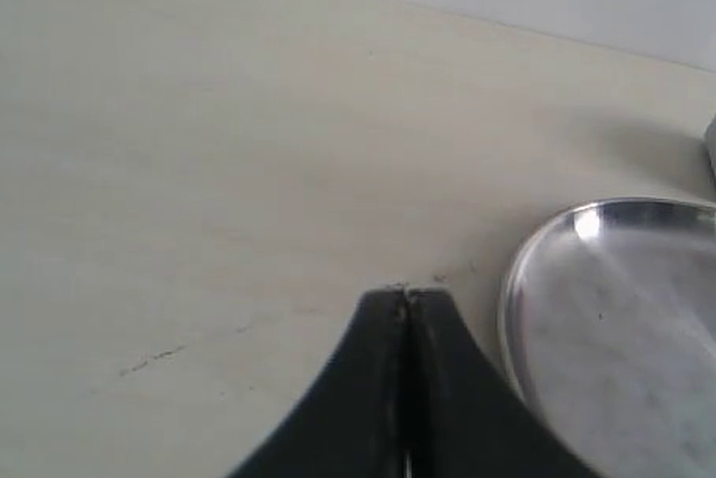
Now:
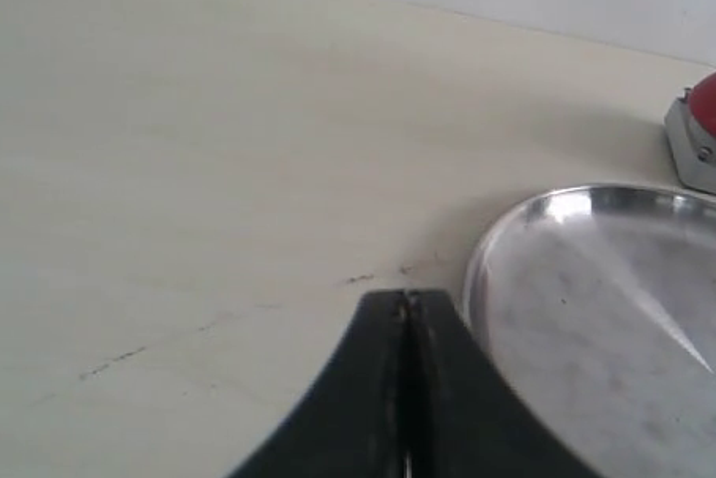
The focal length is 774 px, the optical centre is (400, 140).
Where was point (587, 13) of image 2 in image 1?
[627, 25]
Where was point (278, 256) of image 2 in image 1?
[314, 260]
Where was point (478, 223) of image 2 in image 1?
[514, 233]
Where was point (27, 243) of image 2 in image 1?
[71, 240]
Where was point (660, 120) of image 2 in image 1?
[700, 136]
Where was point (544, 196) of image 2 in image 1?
[581, 209]
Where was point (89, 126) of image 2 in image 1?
[132, 127]
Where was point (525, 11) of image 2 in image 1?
[564, 22]
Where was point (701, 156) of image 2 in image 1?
out of view
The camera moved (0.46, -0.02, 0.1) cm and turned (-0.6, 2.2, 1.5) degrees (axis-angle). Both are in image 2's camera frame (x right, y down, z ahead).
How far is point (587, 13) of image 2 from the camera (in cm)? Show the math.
Same point in image 1: (627, 25)
Lens distortion: small
With the camera's turn undone = (627, 25) rotated by (0.6, -2.2, -1.5) degrees = (592, 12)
Parallax in x = 592 - 587 = 5 px, too small to triangulate
Depth ~ 66.7 cm
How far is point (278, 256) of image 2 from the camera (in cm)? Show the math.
Same point in image 1: (314, 260)
Lens distortion: small
With the camera's turn undone = (314, 260) rotated by (0.6, -2.2, -1.5) degrees = (287, 255)
Parallax in x = 287 - 278 = 9 px, too small to triangulate
Depth ~ 38.6 cm
